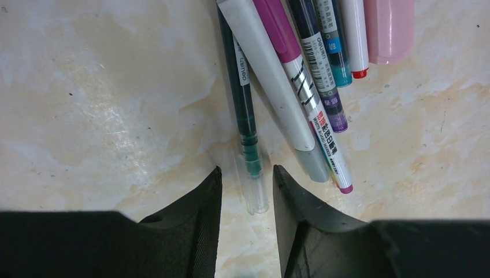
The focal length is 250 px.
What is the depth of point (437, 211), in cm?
20.9
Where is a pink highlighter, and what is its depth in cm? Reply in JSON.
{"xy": [388, 14], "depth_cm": 11.6}
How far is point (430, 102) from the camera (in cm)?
15.7
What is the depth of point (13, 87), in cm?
11.3
